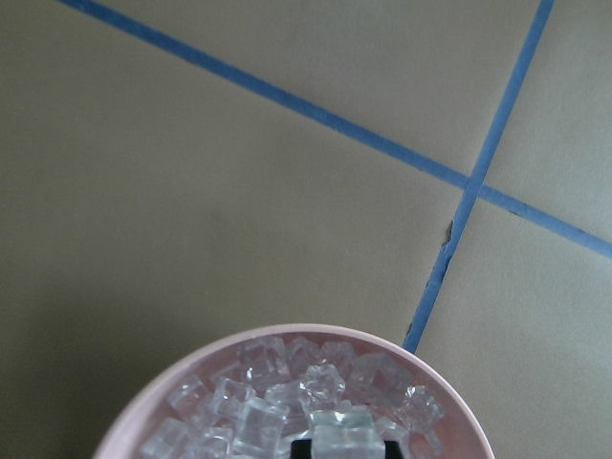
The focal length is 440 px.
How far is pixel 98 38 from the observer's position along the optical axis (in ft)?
0.953

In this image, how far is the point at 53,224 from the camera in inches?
11.21

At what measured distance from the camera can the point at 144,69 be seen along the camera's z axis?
0.963 feet

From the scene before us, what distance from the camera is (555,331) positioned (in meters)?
0.325

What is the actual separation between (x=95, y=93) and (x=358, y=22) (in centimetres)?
18.5

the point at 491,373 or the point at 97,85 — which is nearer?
the point at 97,85

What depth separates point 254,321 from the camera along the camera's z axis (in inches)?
11.77

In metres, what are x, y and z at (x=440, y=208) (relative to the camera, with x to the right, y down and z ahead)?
(0.095, -0.014, 0.316)

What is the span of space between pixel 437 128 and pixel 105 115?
0.227 m

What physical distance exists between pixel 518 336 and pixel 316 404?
6.71 inches

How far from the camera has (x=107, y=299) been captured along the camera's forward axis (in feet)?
0.944

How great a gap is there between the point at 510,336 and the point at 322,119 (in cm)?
20.6

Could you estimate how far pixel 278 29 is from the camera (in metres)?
0.305

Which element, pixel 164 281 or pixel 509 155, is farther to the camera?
pixel 509 155

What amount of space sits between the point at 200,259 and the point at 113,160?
0.086m

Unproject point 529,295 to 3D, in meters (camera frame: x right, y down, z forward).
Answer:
(0.162, 0.050, 0.323)

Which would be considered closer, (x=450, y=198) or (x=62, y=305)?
(x=62, y=305)

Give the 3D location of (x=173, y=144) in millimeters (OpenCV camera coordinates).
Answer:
(-89, -55, 295)

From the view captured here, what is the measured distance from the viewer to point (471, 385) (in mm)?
316

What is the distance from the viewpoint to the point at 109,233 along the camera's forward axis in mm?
289

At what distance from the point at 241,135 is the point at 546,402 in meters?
0.292
